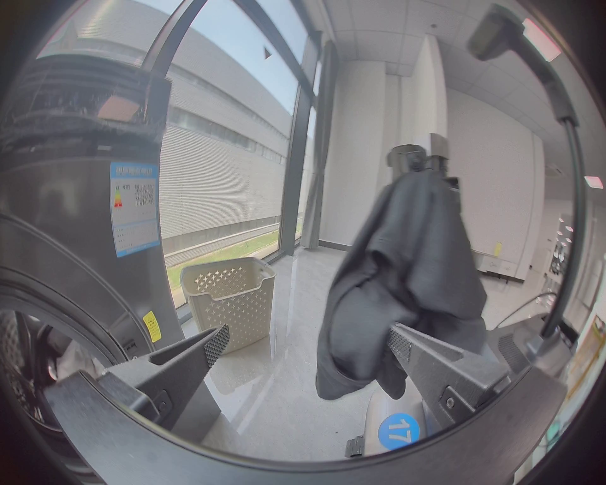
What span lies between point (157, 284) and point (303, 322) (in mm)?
829

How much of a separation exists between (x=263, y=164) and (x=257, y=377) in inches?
52.49

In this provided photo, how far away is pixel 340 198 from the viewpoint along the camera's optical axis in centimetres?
218.0

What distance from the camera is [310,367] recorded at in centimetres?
60.7

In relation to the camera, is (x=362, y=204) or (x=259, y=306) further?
(x=362, y=204)

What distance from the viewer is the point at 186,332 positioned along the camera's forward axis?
0.66m

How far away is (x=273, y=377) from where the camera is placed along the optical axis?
0.54m

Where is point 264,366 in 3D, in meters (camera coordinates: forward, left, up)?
(0.586, 0.163, -0.525)

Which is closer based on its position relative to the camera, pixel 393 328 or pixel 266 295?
pixel 393 328

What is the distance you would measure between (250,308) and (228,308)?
9.6 cm

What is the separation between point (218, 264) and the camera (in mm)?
725

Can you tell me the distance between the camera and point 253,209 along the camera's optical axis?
1.20 meters

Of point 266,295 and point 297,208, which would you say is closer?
point 266,295

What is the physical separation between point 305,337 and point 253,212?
3.016ft

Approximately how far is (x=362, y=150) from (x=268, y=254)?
1770mm

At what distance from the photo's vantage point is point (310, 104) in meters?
1.52

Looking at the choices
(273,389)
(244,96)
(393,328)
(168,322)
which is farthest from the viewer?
(244,96)

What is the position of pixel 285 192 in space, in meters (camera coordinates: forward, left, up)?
(1.623, 0.172, 0.511)

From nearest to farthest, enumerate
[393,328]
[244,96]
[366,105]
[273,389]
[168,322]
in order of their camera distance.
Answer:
[393,328] < [168,322] < [273,389] < [244,96] < [366,105]

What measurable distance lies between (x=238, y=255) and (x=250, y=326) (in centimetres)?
60.0

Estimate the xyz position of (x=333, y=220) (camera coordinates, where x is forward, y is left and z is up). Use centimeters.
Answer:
(230.1, -44.0, 31.1)

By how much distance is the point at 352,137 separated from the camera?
1.90 meters

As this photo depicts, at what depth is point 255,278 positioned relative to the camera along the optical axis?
84.5 centimetres
